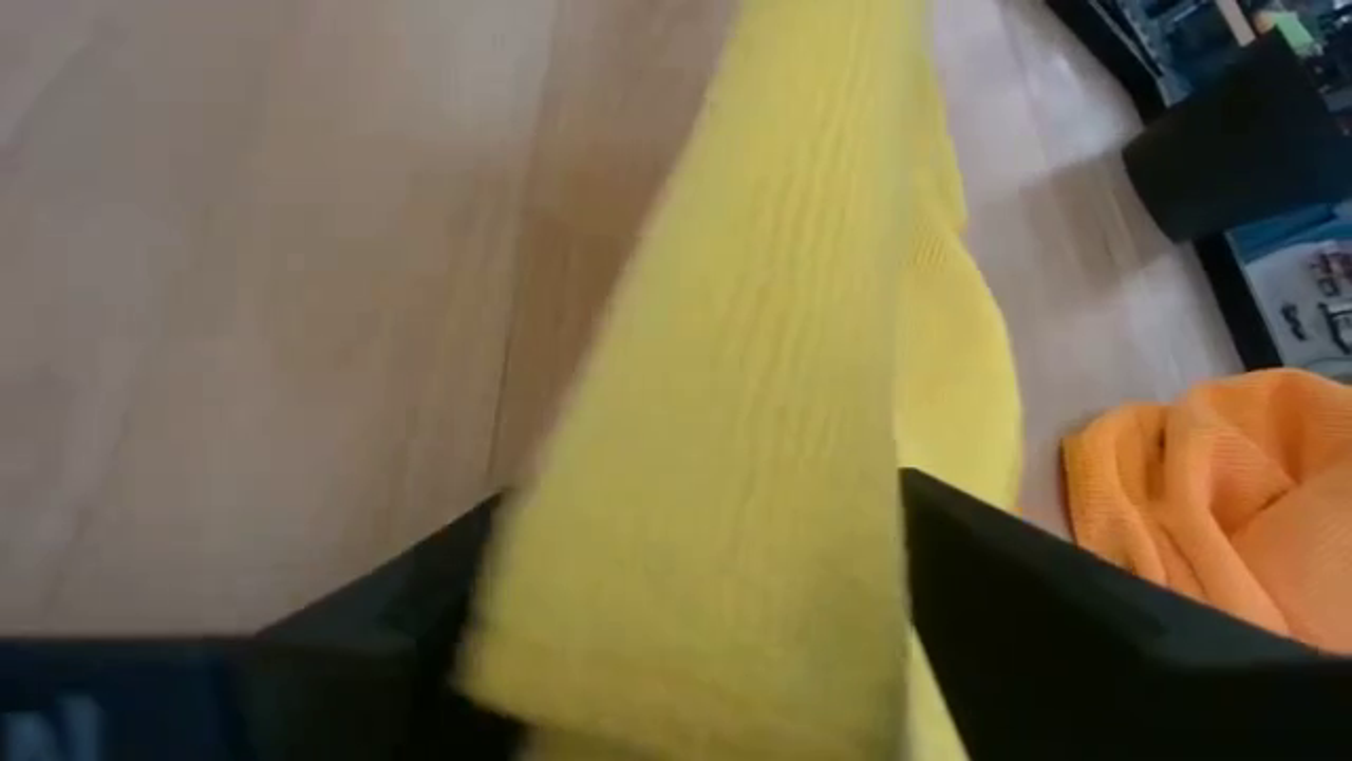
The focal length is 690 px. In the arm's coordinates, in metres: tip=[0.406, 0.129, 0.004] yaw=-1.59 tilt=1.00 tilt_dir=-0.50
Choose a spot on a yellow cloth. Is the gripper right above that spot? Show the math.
Yellow cloth: pixel (738, 423)
Spot straight below the gripper: (739, 493)
Offset right in the image: about -0.019 m
Offset up in the image: about 0.000 m
Image right, in the arm's axes = (cos(yaw), sin(yaw)) = (cos(-1.59), sin(-1.59)) = (-0.019, -1.000)
Image up, in the arm's axes = (-sin(yaw), cos(yaw)) = (1.000, -0.019)
Move = offset right * image right + offset up * image up = -0.019 * (-0.019, -1.000) + 0.000 * (1.000, -0.019) = (0.000, 0.019) m
New position = tip + move = (0.406, 0.129) + (0.000, 0.019) = (0.406, 0.148) m
Length of the move = sqrt(0.000^2 + 0.019^2) = 0.019 m
Lined up (within 0.02 m)? 0.019 < 0.02, so yes
